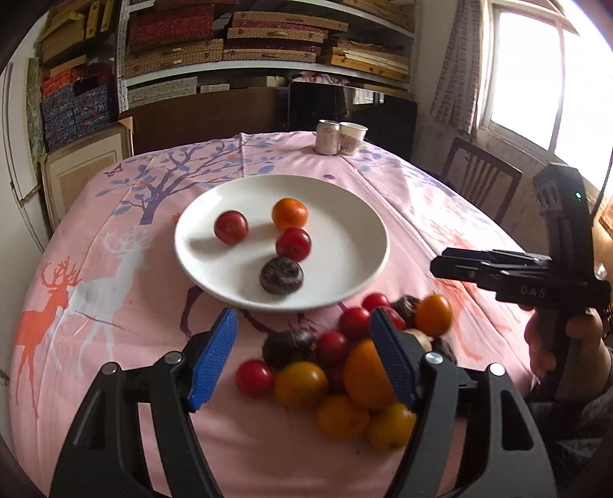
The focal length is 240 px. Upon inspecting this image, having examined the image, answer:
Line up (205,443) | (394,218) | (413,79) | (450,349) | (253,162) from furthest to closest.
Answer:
(413,79) → (253,162) → (394,218) → (450,349) → (205,443)

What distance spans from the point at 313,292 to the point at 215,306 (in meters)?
0.098

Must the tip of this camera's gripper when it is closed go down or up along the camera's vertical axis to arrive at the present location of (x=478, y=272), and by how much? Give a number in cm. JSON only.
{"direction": "up", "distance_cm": 1.9}

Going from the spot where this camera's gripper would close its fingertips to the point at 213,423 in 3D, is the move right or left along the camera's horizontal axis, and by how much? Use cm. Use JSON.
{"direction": "left", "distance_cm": 6.6}

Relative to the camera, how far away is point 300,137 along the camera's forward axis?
69.4cm

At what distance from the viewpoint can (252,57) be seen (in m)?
0.919

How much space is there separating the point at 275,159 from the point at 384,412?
0.538 m

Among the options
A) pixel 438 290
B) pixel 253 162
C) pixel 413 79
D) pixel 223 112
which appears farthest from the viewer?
pixel 413 79

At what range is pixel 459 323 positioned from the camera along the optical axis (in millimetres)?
213

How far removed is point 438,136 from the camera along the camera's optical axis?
1309 millimetres

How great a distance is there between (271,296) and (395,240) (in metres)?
0.203

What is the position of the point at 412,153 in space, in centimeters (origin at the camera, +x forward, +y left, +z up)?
(157.2, -84.2, 76.0)

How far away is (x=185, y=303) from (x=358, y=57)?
1.586 m

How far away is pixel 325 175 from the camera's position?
48.0cm

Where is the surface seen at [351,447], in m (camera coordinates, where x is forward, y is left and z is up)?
(0.123, -0.035, -0.140)

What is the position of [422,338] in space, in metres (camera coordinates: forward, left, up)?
(0.159, -0.093, -0.068)

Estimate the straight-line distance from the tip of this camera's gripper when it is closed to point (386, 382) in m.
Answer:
0.065

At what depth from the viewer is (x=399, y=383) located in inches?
2.85

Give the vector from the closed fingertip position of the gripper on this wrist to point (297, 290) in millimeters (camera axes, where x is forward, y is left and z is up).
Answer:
(90, 6, -1)

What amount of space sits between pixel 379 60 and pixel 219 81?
1030mm

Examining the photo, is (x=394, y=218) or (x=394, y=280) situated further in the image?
(x=394, y=218)

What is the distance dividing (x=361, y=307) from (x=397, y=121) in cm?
161.6

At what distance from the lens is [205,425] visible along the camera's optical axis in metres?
0.129

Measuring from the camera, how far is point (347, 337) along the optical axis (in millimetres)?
185

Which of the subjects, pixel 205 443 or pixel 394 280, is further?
pixel 394 280

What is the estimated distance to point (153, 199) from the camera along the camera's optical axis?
14.25 inches

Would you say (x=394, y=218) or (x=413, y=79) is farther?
(x=413, y=79)
